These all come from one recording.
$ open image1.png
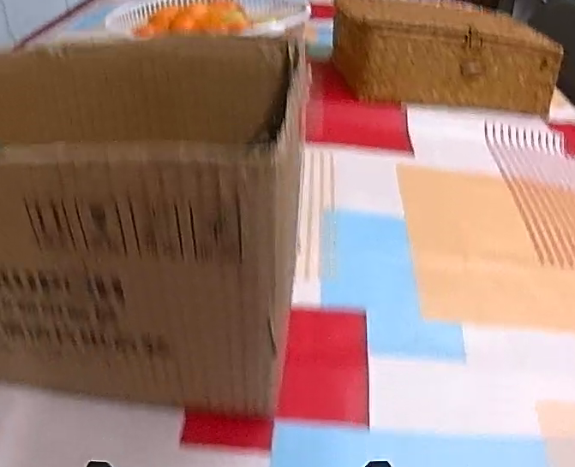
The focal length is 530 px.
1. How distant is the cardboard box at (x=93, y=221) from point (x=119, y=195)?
Approximately 1.7 cm.
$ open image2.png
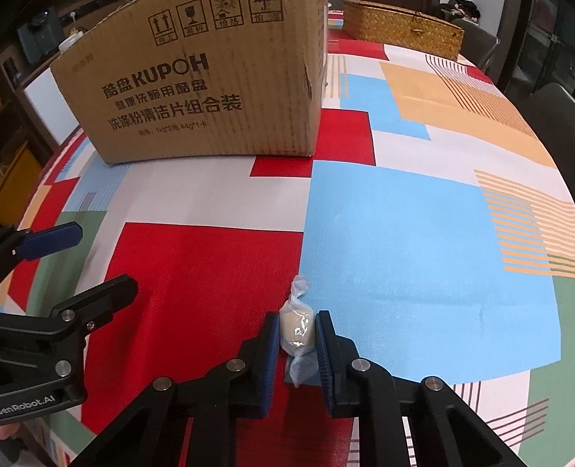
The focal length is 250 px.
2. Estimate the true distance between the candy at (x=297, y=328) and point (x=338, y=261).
Approximately 4.9 cm.
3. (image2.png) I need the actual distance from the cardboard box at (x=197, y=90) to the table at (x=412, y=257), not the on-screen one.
Approximately 17.8 cm.
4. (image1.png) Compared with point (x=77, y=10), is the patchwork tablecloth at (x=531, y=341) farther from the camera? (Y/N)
N.
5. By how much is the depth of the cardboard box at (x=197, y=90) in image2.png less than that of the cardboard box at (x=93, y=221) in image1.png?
4.4 cm.
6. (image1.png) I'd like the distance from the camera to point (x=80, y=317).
Approximately 21.7 cm.
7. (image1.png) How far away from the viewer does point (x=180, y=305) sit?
Approximately 20.6 cm.
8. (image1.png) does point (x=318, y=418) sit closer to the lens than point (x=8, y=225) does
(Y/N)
N.
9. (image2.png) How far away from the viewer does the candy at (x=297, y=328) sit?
Approximately 11.2 cm.
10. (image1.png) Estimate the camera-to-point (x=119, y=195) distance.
Approximately 17.4 cm.
